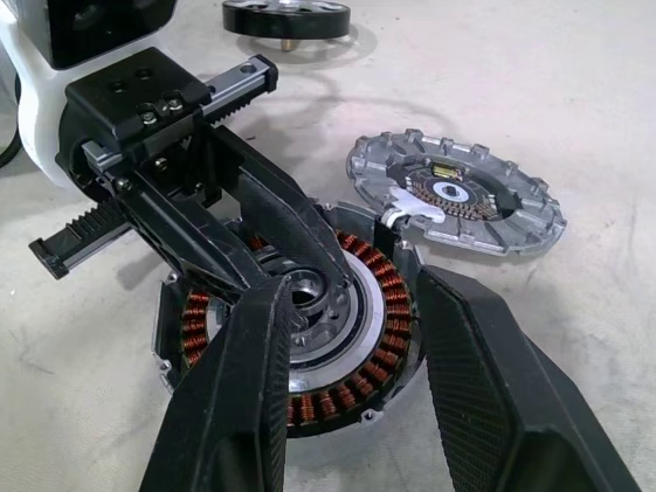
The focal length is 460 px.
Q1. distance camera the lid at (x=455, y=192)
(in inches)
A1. Close to 6.9 inches.

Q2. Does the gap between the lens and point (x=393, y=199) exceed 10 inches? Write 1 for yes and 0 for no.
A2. 0

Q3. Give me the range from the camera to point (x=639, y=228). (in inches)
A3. 7.1 inches, roughly.

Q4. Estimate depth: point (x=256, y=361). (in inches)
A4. It's about 2.6 inches away.

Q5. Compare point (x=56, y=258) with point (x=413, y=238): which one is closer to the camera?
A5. Point (x=56, y=258), by the look of it.

